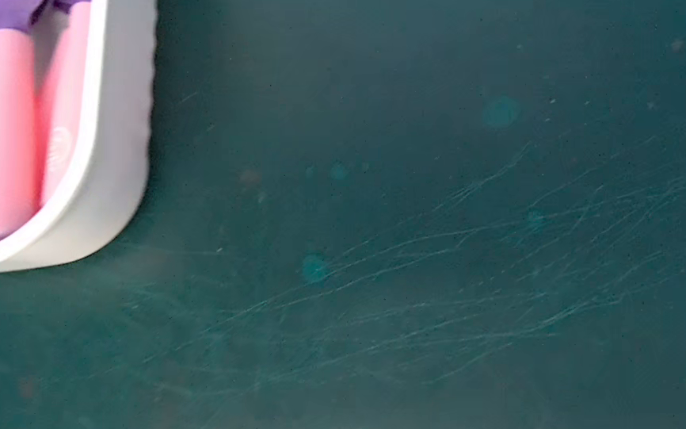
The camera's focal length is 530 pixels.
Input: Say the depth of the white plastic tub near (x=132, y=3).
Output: Approx. 0.269 meters
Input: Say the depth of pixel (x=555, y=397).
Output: Approx. 0.228 meters
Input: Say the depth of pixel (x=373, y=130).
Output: Approx. 0.273 meters
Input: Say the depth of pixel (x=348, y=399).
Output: Approx. 0.243 meters
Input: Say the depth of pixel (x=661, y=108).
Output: Approx. 0.250 meters
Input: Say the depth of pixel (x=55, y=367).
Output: Approx. 0.268 meters
